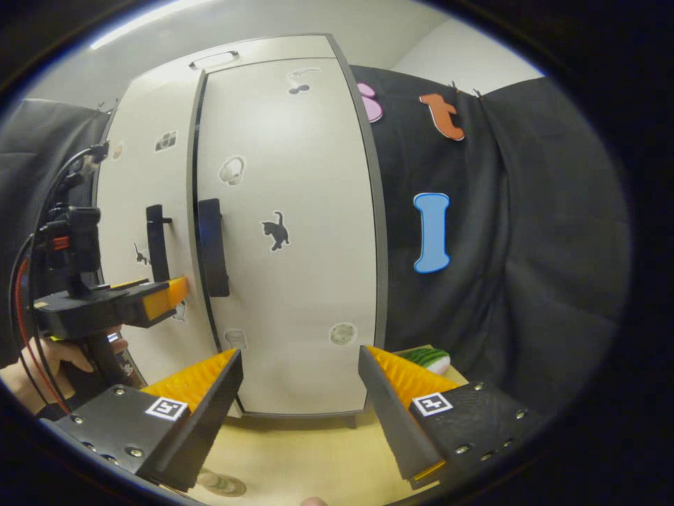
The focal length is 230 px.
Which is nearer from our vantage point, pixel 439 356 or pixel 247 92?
pixel 247 92

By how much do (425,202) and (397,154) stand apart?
0.210 metres

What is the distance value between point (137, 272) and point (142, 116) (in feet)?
1.141

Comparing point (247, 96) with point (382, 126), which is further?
point (382, 126)

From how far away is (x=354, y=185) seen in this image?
29.8cm

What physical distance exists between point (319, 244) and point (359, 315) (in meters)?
0.134

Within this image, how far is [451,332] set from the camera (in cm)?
84.4

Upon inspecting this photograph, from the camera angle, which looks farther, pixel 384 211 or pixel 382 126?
pixel 382 126

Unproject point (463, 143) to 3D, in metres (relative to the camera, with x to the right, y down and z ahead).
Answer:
(0.545, -0.503, 0.709)

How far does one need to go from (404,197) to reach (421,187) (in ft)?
0.277

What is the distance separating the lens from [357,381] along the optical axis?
1.125 ft

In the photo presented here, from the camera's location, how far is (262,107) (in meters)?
0.265

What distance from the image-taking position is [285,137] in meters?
0.276

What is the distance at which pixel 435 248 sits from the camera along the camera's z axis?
0.761m

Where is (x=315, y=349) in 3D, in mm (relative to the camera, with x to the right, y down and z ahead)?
(-29, 173, 322)

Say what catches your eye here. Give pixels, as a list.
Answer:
- handle (157, 242)
- table (296, 457)

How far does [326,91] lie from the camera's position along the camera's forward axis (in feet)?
0.903

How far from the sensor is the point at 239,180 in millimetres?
275
